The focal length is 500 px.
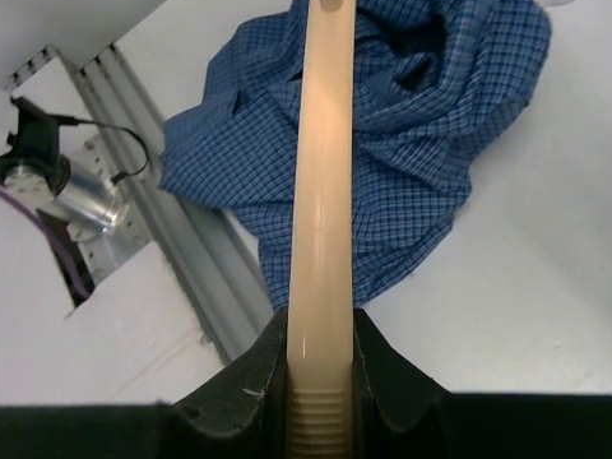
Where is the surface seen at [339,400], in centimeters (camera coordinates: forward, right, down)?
(9.8, 0.6, 3.4)

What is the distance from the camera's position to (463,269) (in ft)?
1.489

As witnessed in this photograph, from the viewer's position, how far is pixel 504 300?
0.431 metres

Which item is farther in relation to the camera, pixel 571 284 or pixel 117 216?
pixel 117 216

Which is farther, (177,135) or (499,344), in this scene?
(177,135)

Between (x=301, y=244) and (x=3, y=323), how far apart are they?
0.641m

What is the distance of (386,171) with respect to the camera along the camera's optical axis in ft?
1.507

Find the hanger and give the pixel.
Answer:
(321, 121)

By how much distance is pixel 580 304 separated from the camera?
409mm

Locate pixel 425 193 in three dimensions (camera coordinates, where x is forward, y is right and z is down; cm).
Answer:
(44.7, 10.6, -3.2)

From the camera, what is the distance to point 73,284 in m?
0.604

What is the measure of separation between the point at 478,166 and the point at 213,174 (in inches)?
10.48

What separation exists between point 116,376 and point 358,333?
0.489 metres

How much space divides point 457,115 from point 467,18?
0.066 metres

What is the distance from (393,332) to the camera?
45.6 centimetres

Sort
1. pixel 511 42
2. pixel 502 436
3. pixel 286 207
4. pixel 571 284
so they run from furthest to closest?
1. pixel 286 207
2. pixel 571 284
3. pixel 511 42
4. pixel 502 436

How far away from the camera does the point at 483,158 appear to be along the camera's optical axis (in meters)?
0.485

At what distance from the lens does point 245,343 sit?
51.2 centimetres
